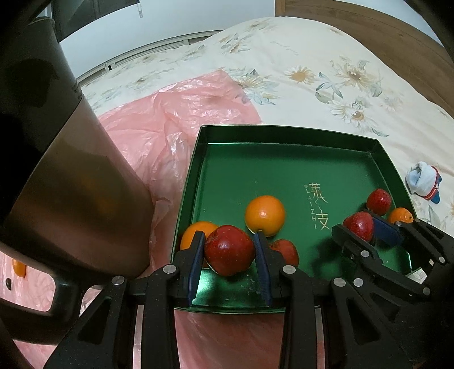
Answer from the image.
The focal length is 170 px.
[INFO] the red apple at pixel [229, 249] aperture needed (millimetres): 30
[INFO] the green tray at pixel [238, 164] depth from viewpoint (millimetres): 220
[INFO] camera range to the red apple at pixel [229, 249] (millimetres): 96
